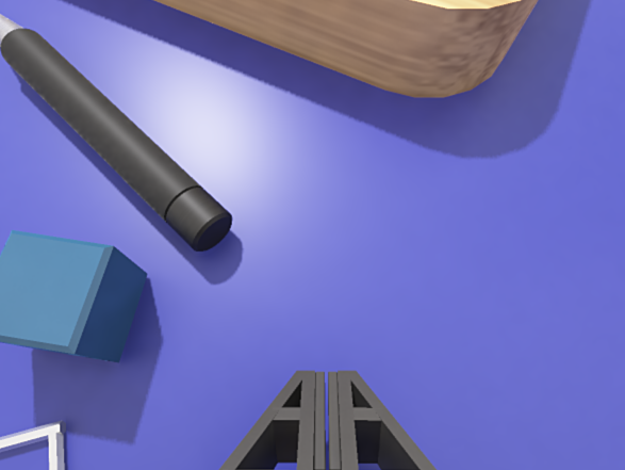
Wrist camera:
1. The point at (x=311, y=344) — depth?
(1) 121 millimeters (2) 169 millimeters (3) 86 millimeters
1
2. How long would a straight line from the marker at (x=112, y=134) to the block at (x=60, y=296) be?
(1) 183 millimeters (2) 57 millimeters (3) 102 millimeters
2
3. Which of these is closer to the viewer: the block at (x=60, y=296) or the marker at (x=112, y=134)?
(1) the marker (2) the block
2
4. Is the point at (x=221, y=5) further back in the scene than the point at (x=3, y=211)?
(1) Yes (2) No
1
